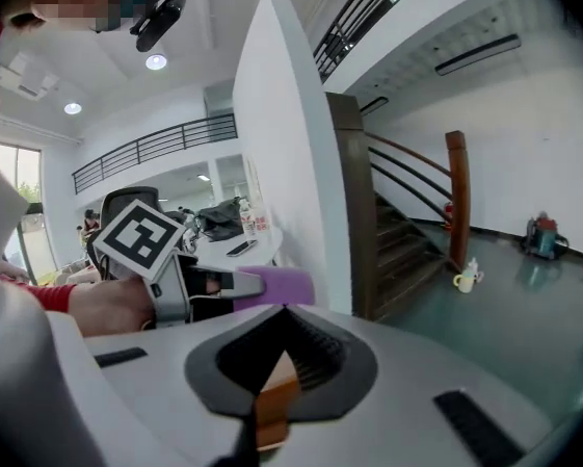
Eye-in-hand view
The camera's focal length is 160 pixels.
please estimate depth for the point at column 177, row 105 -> 2.82 meters
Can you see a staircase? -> yes
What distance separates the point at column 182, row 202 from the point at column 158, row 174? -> 0.97 meters
